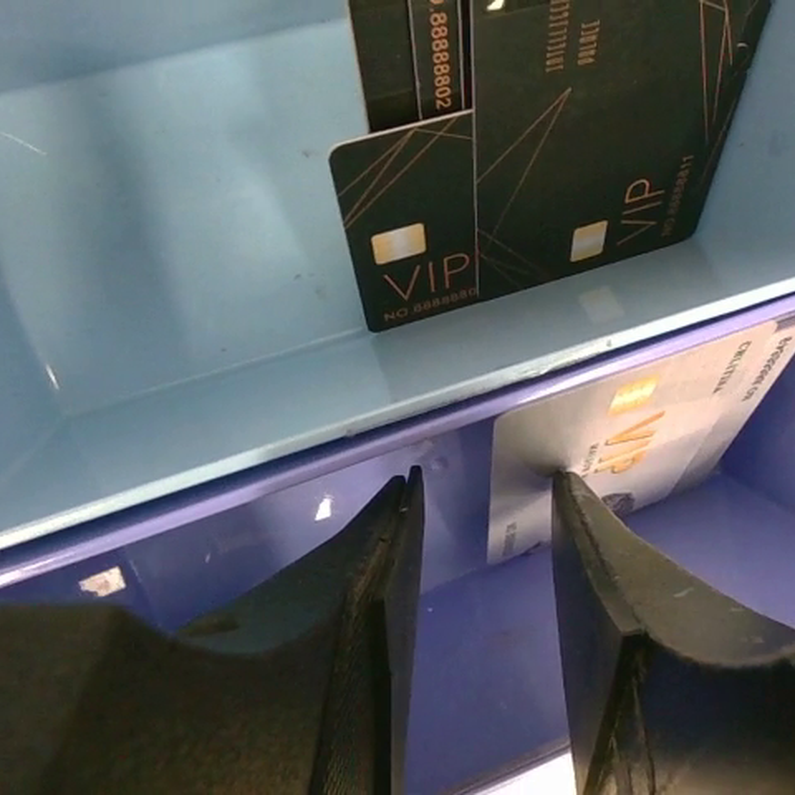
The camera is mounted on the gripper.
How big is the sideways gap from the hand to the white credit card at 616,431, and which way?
right 28 millimetres
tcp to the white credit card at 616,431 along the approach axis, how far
11 millimetres
